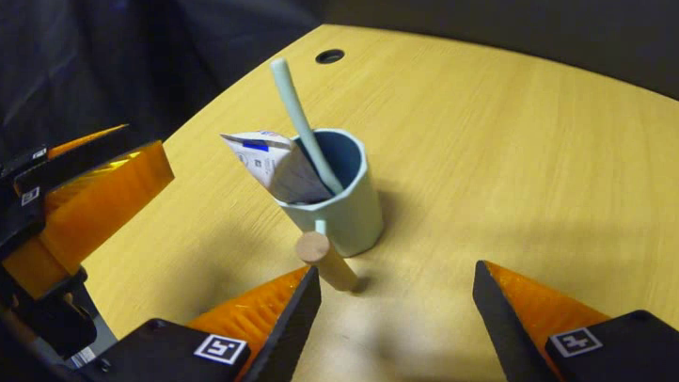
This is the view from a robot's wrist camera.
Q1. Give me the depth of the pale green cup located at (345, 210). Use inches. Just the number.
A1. 8.3

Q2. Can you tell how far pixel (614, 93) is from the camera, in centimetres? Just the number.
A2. 29.4

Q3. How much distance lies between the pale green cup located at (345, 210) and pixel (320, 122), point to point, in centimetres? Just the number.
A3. 22.5

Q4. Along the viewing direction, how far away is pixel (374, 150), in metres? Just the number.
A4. 0.349

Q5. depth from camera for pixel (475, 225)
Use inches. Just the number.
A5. 10.4

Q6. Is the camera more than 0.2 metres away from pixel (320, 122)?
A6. yes

